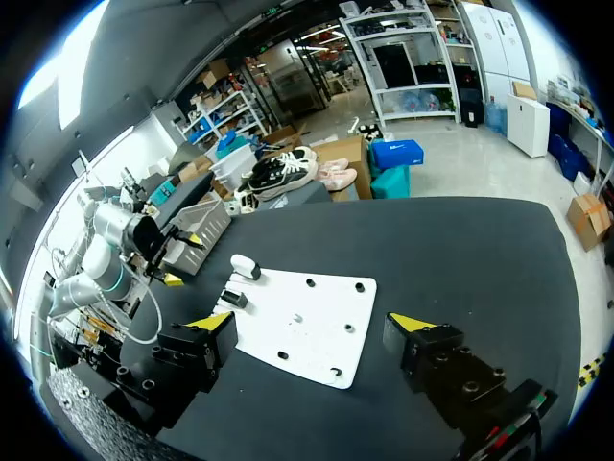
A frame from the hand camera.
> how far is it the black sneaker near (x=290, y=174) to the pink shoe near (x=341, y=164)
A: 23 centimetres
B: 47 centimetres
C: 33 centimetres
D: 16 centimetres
C
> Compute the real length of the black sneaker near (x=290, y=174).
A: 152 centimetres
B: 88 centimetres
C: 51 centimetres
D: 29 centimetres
D
